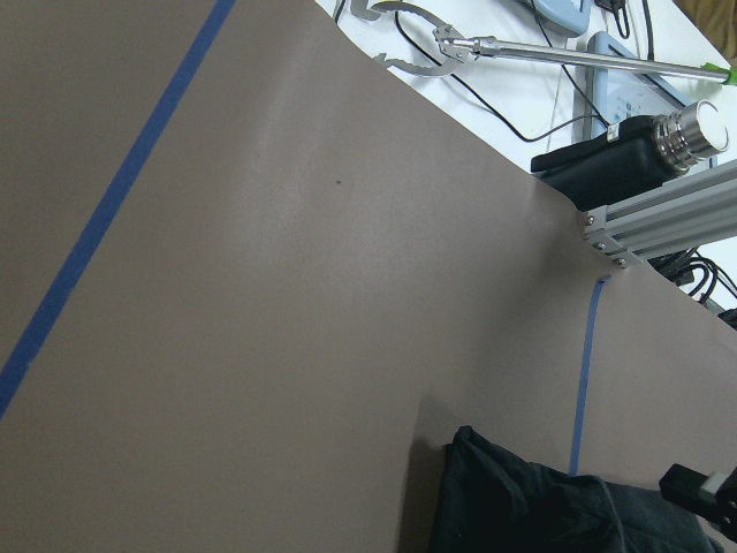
For the surface at column 250, row 409 versus the surface at column 647, row 95, the deeper object is the surface at column 647, row 95.
The surface at column 344, row 437 sits 0.341 m from the camera.
Relative to the camera, the surface at column 560, row 282 is deeper than the surface at column 173, row 142 by 0.160 m.
The distance of the surface at column 462, row 444 from the surface at column 250, row 409 is about 0.158 m.
